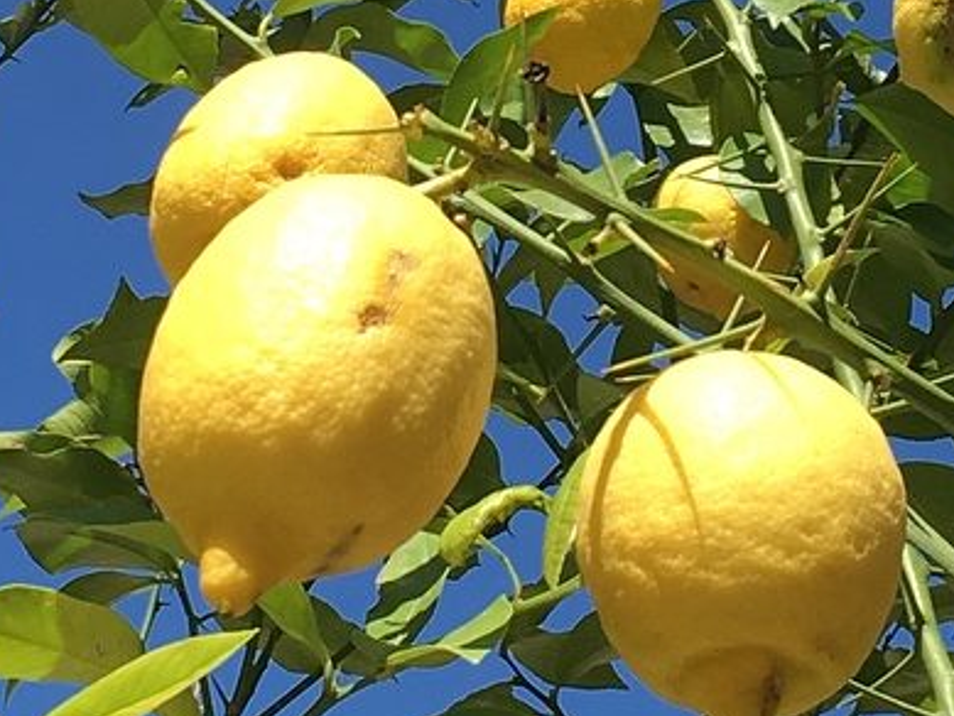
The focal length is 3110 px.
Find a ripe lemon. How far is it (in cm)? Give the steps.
Location: (315, 386)
Edges: (212, 601), (408, 190)
Apparent span = √((408 − 212)² + (601 − 190)²) = 455 px
Real span ≈ 8.8 cm
Depth = focal length × real span ÷ apparent span = 3110 × 8.8 ÷ 455 = 60.1 cm
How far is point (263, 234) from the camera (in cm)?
61.3
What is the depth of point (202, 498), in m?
0.595
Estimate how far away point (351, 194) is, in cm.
61.5
